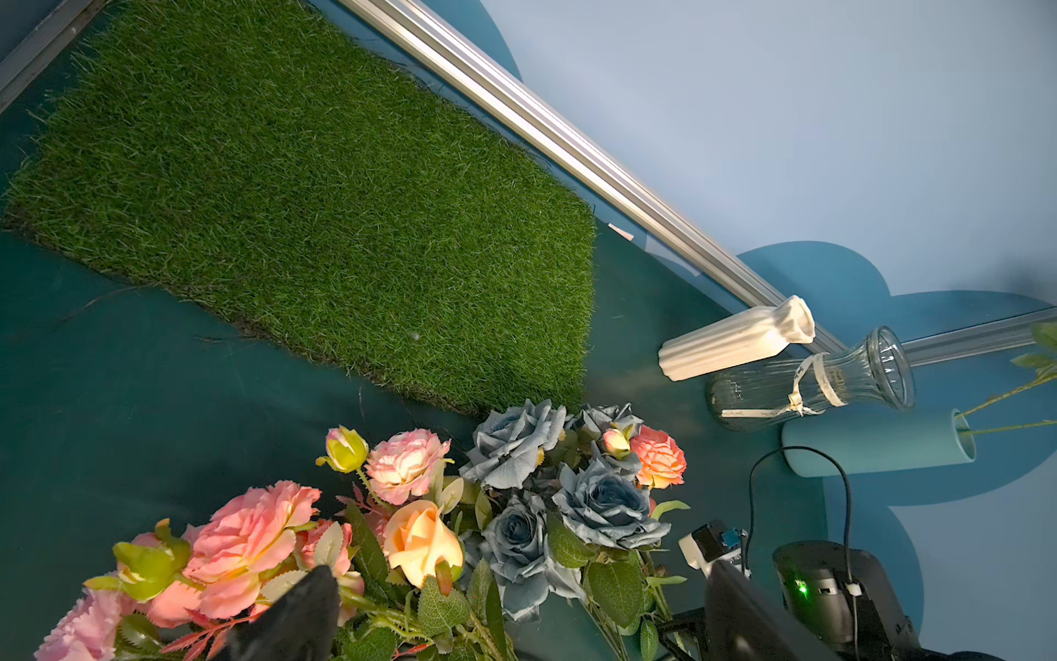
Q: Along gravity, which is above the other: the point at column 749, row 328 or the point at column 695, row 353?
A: the point at column 749, row 328
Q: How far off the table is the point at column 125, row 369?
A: ~0.0 inches
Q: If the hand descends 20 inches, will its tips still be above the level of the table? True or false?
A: false
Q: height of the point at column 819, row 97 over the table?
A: ~9.6 inches
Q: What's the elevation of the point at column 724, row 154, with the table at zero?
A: ~5.9 inches
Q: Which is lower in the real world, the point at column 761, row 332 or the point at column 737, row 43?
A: the point at column 761, row 332
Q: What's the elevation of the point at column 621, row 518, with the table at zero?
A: ~5.2 inches
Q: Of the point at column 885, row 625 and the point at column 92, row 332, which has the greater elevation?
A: the point at column 885, row 625
